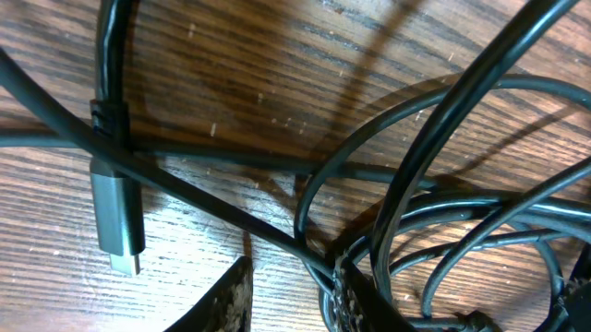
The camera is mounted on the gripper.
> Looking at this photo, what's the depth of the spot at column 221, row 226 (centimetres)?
Roughly 9.0 centimetres
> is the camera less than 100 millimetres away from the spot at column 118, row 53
Yes
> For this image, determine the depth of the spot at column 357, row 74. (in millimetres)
Roughly 72 millimetres
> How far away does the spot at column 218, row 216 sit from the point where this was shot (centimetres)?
Roughly 8.2 centimetres
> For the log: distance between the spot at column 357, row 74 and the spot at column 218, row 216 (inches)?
Roughly 2.0 inches
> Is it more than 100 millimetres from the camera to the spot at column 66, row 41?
No
